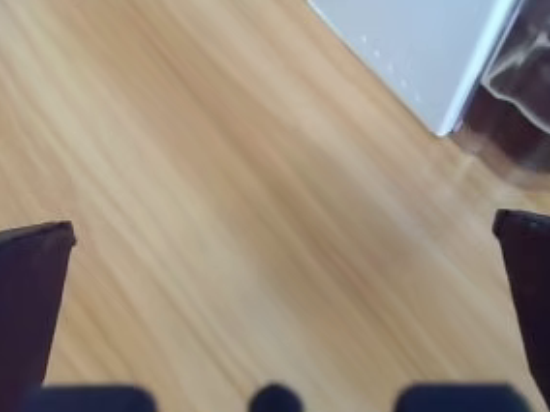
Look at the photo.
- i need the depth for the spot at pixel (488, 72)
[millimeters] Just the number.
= 273
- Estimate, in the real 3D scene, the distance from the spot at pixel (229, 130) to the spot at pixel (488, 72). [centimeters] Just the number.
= 15
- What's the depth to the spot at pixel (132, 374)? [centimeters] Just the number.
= 32
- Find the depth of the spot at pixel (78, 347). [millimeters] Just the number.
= 326
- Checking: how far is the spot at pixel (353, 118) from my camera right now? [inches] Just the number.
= 14
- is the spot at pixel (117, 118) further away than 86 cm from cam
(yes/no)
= no
